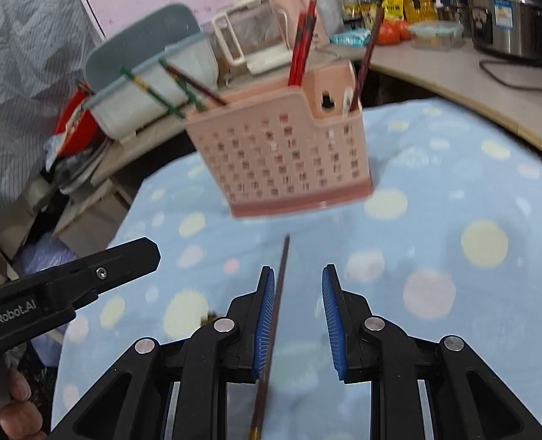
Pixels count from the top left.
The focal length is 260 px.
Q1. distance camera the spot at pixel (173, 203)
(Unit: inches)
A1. 17.1 inches

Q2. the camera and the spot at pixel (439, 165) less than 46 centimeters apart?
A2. yes

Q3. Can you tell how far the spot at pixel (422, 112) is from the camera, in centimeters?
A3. 38.2 centimeters

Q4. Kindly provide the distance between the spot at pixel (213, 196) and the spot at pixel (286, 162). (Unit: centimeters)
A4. 17.2 centimeters

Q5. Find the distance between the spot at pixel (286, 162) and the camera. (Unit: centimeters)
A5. 27.1 centimeters

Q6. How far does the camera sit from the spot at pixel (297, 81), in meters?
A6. 0.247 meters

